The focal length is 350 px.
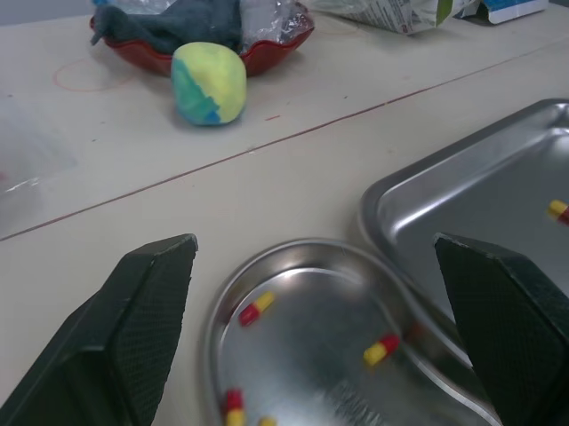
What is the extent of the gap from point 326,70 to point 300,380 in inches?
13.59

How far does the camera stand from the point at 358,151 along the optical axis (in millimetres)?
295

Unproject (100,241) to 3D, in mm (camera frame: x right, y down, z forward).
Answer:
(-117, 17, 217)

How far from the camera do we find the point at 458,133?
0.321m

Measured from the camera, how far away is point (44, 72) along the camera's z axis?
1.232 feet

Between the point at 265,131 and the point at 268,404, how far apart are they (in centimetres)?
22.0

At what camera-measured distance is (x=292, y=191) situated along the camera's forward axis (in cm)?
25.7

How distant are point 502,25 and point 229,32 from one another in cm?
47.3

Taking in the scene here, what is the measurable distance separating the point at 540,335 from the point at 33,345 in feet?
0.675

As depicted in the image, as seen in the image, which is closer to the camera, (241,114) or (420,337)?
(420,337)

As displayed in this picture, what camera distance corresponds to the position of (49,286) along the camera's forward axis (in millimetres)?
194

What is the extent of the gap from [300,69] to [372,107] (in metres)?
0.108

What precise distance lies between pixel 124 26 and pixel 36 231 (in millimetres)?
205

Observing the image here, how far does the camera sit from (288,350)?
0.583 feet

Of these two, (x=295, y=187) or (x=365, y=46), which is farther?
(x=365, y=46)

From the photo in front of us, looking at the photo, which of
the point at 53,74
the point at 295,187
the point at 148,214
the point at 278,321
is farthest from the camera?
the point at 53,74

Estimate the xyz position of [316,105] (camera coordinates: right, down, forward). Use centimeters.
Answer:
(3.0, -11.0, 34.7)

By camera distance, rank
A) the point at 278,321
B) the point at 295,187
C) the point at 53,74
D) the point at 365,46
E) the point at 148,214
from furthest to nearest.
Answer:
the point at 365,46, the point at 53,74, the point at 295,187, the point at 148,214, the point at 278,321

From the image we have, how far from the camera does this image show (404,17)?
45.5cm

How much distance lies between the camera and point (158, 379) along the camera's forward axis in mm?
75

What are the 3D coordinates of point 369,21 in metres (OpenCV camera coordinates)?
(0.120, -0.281, 0.502)

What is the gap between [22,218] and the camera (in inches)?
8.99

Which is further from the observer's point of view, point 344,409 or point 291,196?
point 291,196
